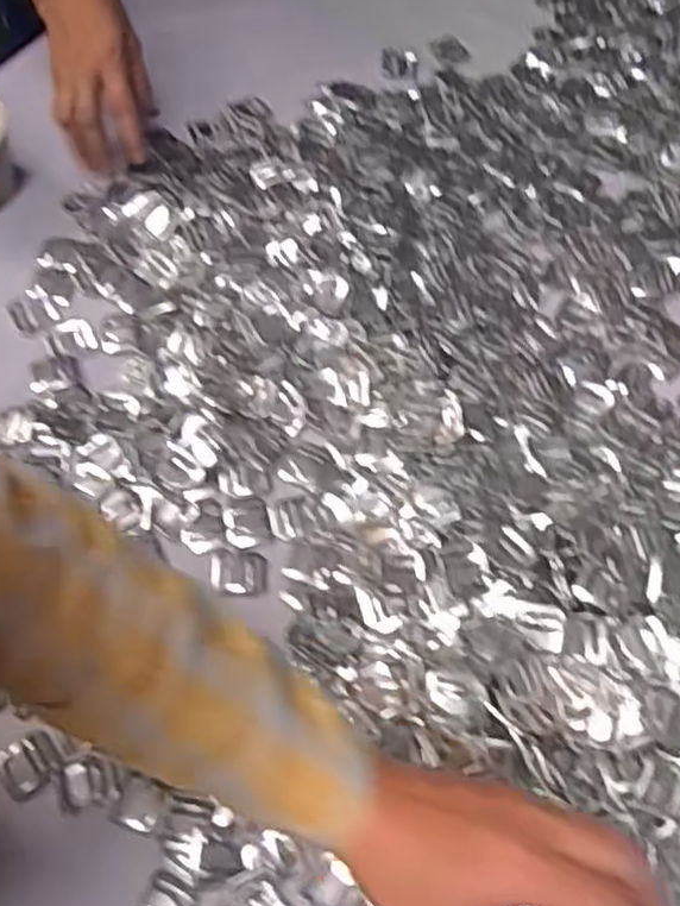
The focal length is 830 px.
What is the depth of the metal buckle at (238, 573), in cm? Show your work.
Edges: (210, 573), (268, 573)
Physical size ≈ 3.9 cm
Size in pixels = 268 − 210 = 58 px
Distance from the camera = focal length × physical size ÷ size in pixels = 830 × 3.9 ÷ 58 = 55.8 cm
